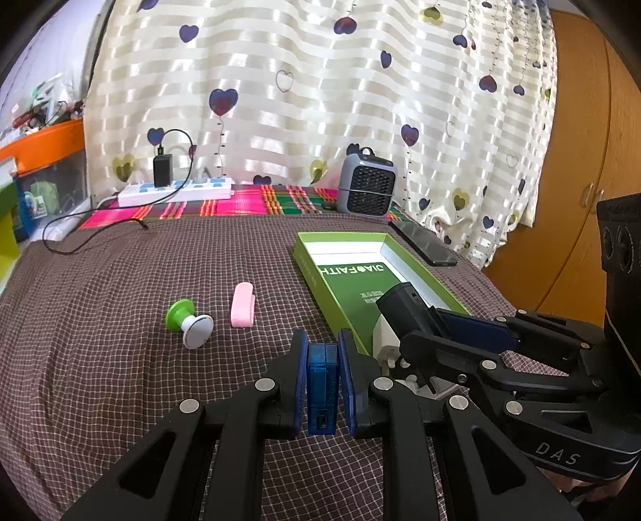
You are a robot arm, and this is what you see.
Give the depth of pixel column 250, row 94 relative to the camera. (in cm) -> Around 41.2 cm.
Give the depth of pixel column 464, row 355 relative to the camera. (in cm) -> Around 9.5 cm.
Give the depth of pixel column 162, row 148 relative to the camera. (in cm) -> Around 38.9 cm.
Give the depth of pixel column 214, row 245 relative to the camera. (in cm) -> Around 32.3 cm.
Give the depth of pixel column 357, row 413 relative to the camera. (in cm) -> Around 6.8 cm.
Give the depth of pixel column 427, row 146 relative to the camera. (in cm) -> Around 60.5 cm.
